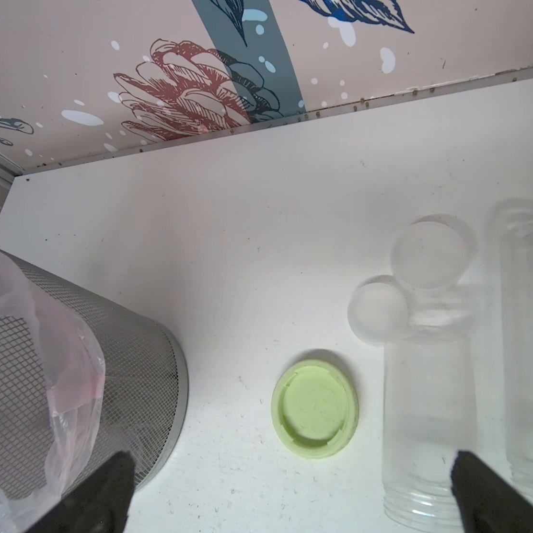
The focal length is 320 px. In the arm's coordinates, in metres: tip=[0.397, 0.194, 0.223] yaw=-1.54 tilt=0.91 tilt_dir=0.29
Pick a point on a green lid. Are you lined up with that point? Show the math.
Green lid: pixel (314, 404)
Where the gripper would land if lowered straight down: (370, 445)
Offset right in the image ≈ -0.046 m
Offset up in the image ≈ 0.032 m
Image right, in the arm's axes = (cos(yaw), sin(yaw)) = (cos(-1.54), sin(-1.54)) = (0.031, -1.000)
Image up, in the arm's axes = (-sin(yaw), cos(yaw)) = (1.000, 0.031)
Move = offset right · image right + offset up · image up = -0.046 · (0.031, -1.000) + 0.032 · (1.000, 0.031) = (0.031, 0.047) m
New position = tip + move = (0.397, 0.194) + (0.031, 0.047) = (0.428, 0.241) m
Distance to move = √(0.031² + 0.047²) = 0.056 m
Lined up (within 0.02 m)? 0.056 ≥ 0.02, so no
